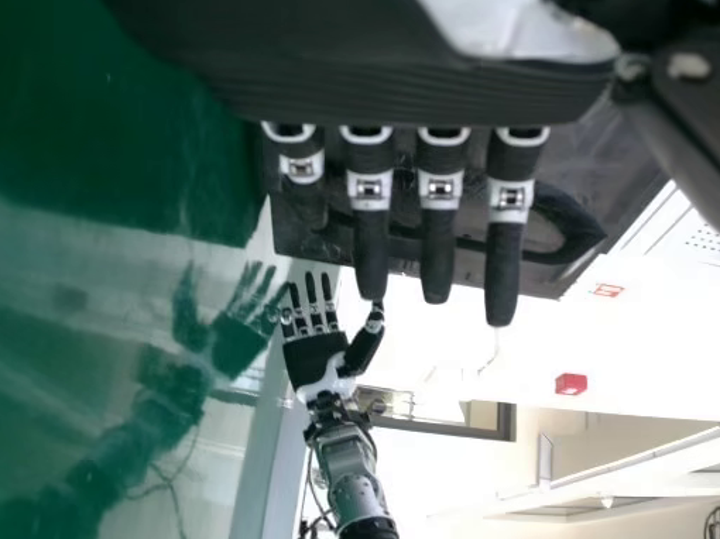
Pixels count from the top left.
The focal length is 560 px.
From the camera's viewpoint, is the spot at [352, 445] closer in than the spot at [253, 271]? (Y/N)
N

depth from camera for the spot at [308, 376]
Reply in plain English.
Around 57.0 centimeters.

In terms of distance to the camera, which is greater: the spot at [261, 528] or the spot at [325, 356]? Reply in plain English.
I'd go with the spot at [261, 528].

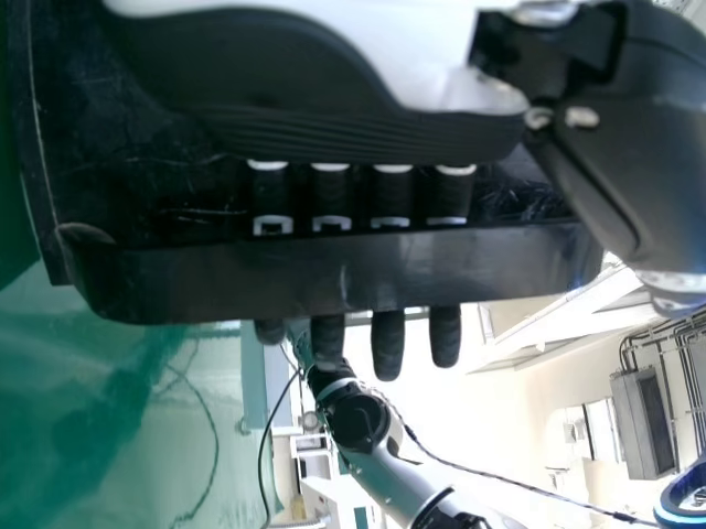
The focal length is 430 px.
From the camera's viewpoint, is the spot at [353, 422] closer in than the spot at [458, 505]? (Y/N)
N

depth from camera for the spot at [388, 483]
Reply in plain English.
Around 37.3 centimeters.

